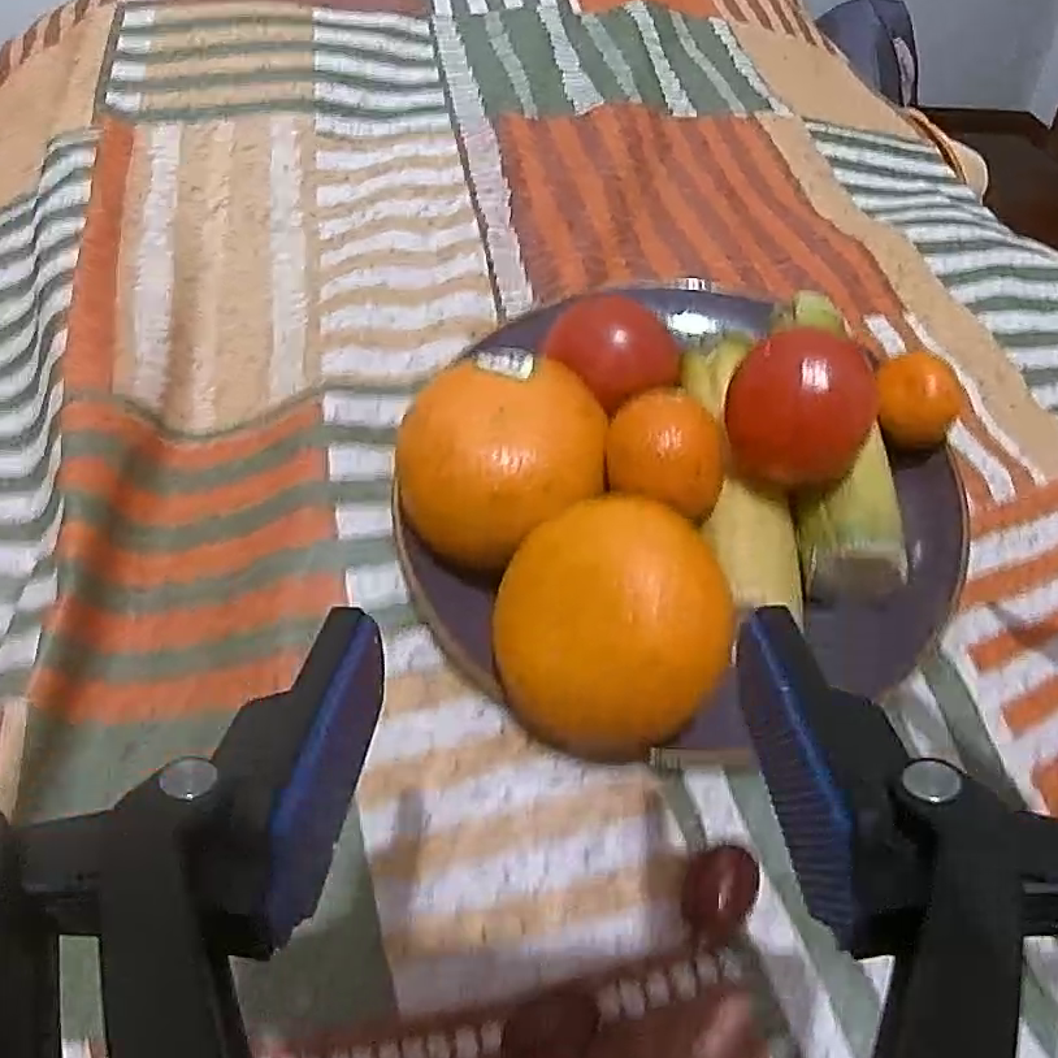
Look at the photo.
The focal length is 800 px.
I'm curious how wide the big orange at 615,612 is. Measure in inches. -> Looks like 2.3 inches.
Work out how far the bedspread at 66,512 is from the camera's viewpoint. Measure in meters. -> Roughly 0.218 meters.
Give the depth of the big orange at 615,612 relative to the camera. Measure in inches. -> Maybe 7.1 inches.
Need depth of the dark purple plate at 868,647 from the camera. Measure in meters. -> Approximately 0.228 meters.
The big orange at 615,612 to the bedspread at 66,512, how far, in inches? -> I'd say 6.9 inches.
